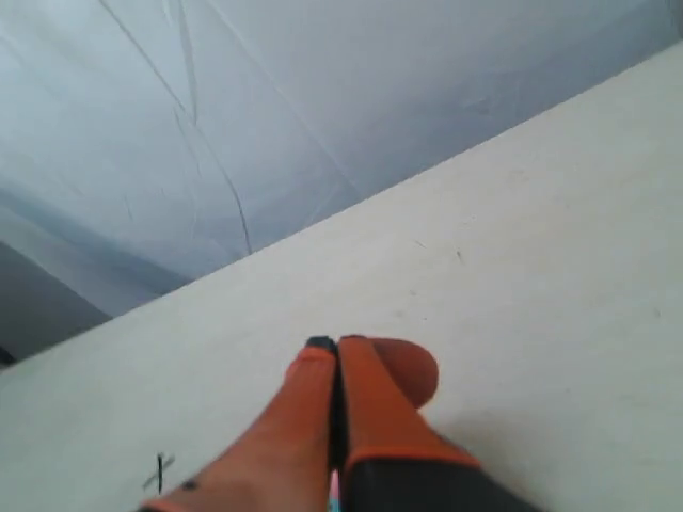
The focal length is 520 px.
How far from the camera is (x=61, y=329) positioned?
4.032 ft

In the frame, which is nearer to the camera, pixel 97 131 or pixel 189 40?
pixel 189 40

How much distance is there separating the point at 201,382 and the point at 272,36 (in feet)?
1.53

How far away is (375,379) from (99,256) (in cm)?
106.9

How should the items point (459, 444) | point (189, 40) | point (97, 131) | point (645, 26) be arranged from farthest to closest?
point (97, 131) → point (189, 40) → point (645, 26) → point (459, 444)

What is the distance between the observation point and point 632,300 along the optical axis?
38.6 centimetres

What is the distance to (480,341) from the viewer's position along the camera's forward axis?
434 mm

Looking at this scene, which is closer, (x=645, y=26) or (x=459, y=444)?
(x=459, y=444)

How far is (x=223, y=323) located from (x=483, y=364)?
0.39m

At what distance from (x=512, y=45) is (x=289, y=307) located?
44.7 centimetres

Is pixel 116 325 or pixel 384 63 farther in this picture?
pixel 116 325

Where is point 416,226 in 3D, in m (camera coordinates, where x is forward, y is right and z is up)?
(0.609, 0.089, 0.010)

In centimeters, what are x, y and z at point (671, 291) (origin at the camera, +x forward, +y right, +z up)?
(37.3, 23.3, -4.0)

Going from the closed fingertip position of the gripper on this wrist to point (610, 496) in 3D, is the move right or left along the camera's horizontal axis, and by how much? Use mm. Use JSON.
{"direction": "right", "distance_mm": 156}

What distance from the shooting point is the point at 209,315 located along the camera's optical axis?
2.406ft

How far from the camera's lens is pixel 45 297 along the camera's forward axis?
1.16 metres

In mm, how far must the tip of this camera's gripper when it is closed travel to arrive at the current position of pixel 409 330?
380

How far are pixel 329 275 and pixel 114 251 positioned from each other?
0.58 m

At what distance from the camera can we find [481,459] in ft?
1.19

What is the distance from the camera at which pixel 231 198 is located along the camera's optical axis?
92.0 centimetres

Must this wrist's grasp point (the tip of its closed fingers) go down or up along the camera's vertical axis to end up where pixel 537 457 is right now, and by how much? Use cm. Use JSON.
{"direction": "down", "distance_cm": 11.1}

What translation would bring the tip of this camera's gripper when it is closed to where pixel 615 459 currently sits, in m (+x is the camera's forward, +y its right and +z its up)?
(0.196, 0.164, -0.102)

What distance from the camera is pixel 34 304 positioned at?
1.18 meters

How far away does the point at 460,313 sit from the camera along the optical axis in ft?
1.54

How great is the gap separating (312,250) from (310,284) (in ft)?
0.24

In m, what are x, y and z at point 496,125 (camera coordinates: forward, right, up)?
(0.767, 0.227, 0.160)

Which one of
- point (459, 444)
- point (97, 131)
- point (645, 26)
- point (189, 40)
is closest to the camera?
point (459, 444)
